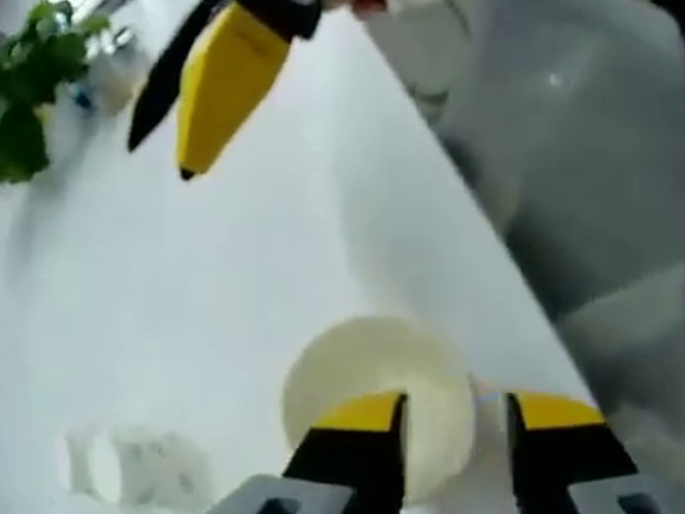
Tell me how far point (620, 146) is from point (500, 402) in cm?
16.9

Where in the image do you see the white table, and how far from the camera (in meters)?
[185,312], 0.296 meters

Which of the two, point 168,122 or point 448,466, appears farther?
point 168,122

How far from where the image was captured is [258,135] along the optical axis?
0.360 metres

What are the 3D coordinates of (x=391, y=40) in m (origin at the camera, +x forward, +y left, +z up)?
(0.959, -0.111, 0.640)

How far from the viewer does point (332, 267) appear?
0.879ft

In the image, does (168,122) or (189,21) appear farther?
(168,122)

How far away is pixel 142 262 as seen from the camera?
1.121 feet

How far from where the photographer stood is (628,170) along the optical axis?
15.5 cm

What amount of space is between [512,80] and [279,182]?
210mm

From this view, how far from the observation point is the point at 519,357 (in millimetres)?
200

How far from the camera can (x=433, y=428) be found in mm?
117

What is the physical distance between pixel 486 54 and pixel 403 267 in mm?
171

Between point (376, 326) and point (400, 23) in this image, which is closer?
point (376, 326)

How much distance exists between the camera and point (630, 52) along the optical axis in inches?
5.26

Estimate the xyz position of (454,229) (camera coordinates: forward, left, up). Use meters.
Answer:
(0.250, -0.078, 0.019)

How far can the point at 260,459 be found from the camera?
226 mm

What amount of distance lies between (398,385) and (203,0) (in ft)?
0.714
